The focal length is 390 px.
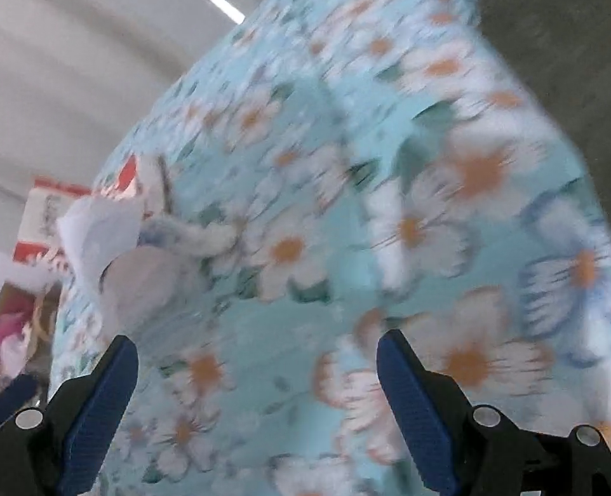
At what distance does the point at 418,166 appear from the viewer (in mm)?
216

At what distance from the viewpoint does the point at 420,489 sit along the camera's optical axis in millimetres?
145

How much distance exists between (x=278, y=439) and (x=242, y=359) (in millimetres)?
58

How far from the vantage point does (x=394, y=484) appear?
0.152 metres

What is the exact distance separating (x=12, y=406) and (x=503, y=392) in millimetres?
294

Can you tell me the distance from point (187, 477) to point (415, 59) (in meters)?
0.327

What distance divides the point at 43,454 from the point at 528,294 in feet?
0.585

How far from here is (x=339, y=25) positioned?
1.060 ft

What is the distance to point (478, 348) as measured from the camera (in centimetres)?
15.8

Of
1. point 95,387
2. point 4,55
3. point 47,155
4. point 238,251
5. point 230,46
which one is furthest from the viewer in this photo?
point 47,155

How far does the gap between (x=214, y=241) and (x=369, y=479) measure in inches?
7.99

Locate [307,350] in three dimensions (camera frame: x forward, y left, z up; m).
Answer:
(0.207, -0.002, -0.055)

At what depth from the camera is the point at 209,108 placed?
1.331 feet

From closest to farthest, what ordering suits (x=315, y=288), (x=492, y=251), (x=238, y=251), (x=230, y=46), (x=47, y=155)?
(x=492, y=251) → (x=315, y=288) → (x=238, y=251) → (x=230, y=46) → (x=47, y=155)

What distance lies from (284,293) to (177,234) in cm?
11.1

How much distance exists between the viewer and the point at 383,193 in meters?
0.225

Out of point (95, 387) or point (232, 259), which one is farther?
point (232, 259)

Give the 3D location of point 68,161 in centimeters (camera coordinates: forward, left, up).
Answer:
(123.6, 86.9, 32.4)

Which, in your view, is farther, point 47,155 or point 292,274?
point 47,155

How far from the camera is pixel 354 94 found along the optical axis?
0.274 meters

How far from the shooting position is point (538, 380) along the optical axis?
135 mm

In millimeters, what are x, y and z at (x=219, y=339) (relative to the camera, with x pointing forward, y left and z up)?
(253, 57, -62)

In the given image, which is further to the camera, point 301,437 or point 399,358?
point 301,437
